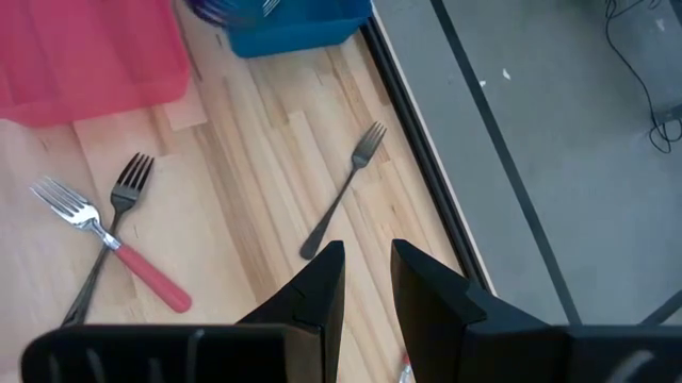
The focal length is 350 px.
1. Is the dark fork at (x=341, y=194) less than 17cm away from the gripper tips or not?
no
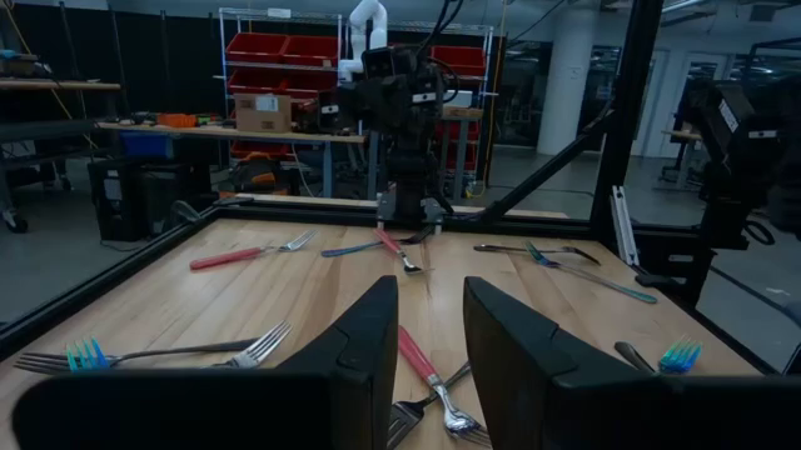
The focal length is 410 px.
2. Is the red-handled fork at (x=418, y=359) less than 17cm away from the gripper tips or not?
no
